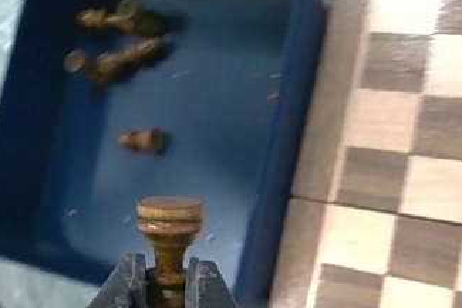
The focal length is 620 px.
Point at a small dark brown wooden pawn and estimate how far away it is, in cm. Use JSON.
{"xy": [140, 141], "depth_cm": 37.7}
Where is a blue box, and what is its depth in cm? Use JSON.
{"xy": [223, 94], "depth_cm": 36.9}
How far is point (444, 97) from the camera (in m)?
0.29
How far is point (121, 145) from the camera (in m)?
0.39
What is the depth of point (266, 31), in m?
0.36
